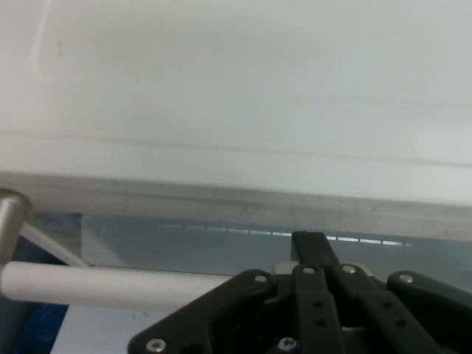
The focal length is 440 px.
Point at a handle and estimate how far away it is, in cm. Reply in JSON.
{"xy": [111, 284], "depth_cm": 21.7}
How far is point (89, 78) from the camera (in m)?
0.247
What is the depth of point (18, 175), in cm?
22.7
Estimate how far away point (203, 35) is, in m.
0.257
